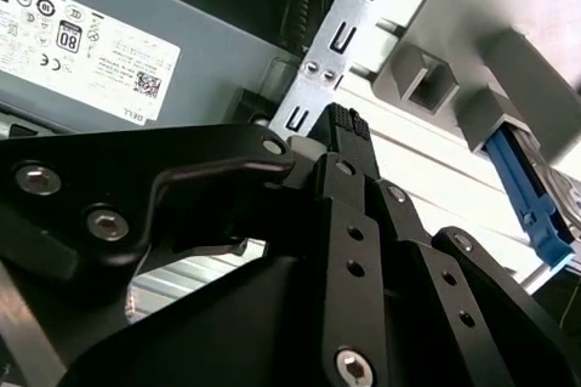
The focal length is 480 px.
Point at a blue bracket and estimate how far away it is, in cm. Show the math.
Pixel: (534, 206)
Edge pixels: (515, 207), (544, 193)
Size in the image = √((544 − 515)² + (207 − 193)²) = 32 px
Real size ≈ 1.9 cm
Depth = focal length × real size / size in the image = 480 × 1.9 / 32 = 28.5 cm
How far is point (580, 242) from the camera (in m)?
0.250
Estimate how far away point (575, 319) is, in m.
1.755
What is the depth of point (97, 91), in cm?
20.4
